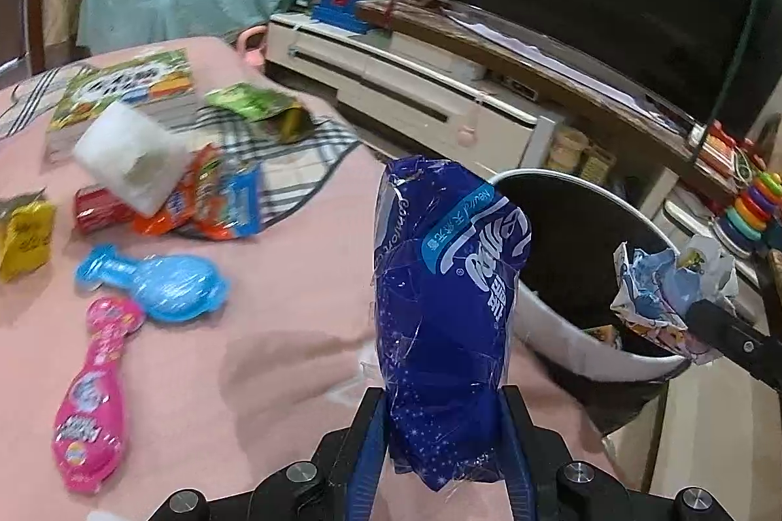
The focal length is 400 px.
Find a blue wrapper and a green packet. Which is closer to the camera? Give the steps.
Blue wrapper: pixel (452, 245), depth ≈ 11.7 cm
Green packet: pixel (255, 103), depth ≈ 30.0 cm
Comparison: 11.7 < 30.0
Closer to the camera: blue wrapper
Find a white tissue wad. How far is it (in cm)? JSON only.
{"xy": [129, 153], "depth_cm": 17.8}
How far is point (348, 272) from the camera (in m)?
0.237
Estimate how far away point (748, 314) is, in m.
0.866
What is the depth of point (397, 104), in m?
1.166
